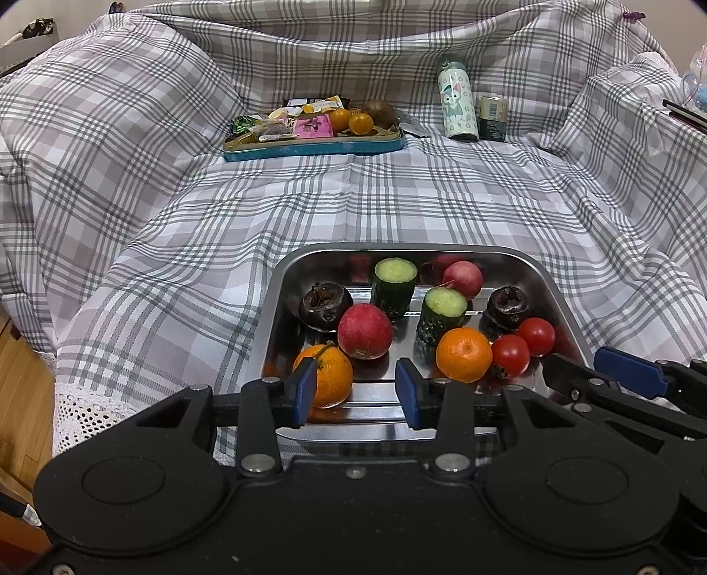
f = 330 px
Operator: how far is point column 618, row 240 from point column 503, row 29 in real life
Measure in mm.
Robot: Approx. 481 millimetres.
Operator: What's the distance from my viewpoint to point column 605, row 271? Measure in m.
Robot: Approx. 0.291 metres.
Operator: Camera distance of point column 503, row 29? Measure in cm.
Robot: Approx. 44.5 centimetres.
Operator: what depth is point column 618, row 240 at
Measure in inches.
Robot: Approx. 10.9 inches.
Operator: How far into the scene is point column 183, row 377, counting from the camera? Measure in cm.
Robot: Approx. 17.9 centimetres.
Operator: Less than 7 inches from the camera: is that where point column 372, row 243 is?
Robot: Nope.
